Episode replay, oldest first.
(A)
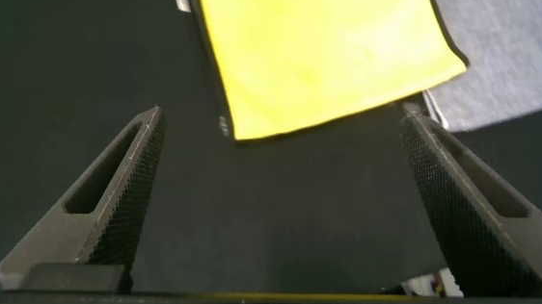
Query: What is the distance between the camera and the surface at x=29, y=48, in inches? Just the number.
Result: 14
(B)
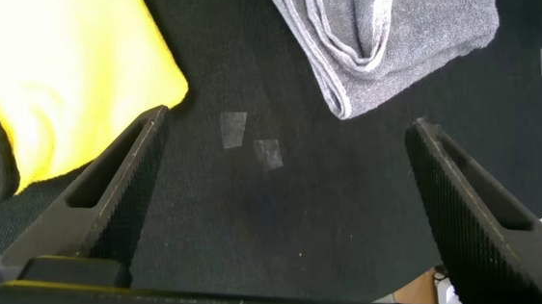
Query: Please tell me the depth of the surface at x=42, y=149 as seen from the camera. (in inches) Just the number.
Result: 6
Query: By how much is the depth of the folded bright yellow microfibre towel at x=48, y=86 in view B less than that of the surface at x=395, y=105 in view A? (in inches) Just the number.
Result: 9
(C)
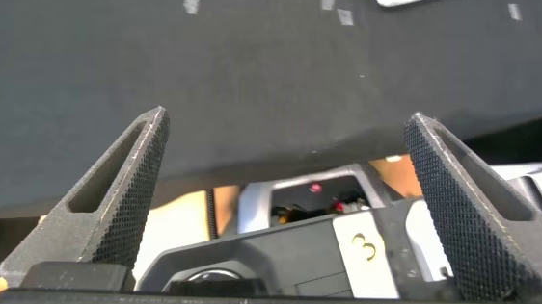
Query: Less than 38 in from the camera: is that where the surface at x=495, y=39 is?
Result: yes
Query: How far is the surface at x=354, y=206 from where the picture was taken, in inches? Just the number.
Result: 17
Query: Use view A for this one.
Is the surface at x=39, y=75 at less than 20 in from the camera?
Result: yes
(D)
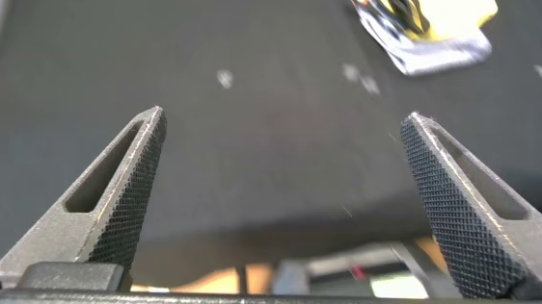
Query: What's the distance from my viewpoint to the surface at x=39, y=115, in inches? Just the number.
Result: 17
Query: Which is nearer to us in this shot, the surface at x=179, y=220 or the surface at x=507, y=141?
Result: surface at x=179, y=220
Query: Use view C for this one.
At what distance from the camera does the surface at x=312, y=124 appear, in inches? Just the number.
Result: 17
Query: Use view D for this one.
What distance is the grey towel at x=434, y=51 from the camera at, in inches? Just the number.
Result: 22
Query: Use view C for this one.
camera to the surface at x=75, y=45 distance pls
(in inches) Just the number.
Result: 15
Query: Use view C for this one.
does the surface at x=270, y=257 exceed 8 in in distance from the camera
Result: yes
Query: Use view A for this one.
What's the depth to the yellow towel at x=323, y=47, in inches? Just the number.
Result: 15
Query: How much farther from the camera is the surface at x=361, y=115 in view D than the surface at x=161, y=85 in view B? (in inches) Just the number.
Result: 11
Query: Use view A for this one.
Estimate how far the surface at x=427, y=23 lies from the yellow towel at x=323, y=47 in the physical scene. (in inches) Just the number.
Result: 6
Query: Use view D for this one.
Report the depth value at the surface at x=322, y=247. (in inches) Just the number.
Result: 16
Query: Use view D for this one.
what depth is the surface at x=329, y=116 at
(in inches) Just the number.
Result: 19
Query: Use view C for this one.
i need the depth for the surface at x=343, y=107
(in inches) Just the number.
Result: 18
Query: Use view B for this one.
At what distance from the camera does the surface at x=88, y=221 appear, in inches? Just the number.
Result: 3
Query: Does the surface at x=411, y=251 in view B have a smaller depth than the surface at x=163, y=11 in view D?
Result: yes
